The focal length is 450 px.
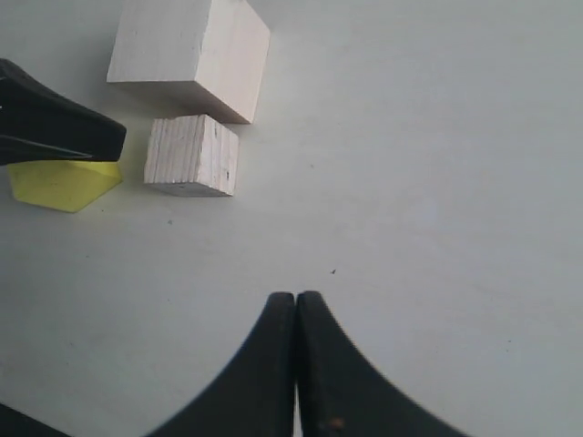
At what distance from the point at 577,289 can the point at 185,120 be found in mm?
264

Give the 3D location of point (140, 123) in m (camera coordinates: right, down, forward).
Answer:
(-0.133, -0.071, 0.403)

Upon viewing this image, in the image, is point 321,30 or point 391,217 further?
point 321,30

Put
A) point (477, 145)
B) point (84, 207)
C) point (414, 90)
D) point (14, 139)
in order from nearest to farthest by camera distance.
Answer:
point (14, 139) → point (477, 145) → point (414, 90) → point (84, 207)

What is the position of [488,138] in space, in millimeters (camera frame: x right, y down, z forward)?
(124, -40, 283)

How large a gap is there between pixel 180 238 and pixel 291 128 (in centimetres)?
12.5

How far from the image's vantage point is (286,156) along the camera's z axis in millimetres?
337

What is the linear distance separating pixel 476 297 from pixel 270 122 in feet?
0.628

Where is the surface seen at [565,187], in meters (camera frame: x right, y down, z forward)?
(0.158, -0.009, 0.261)

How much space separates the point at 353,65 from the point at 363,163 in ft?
0.249

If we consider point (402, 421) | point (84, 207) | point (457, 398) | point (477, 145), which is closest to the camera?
point (402, 421)

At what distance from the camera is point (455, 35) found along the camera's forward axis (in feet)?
0.998

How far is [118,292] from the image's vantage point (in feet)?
1.233

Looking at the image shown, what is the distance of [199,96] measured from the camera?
30.9 centimetres

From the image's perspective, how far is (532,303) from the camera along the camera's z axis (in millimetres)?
256

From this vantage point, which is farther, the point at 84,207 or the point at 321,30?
the point at 84,207

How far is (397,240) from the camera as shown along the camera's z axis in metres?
0.292

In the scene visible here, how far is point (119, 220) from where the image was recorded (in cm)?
39.1

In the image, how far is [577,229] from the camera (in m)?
0.254

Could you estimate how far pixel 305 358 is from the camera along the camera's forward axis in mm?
91

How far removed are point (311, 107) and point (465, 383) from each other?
0.687 ft

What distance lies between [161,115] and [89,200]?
101 mm
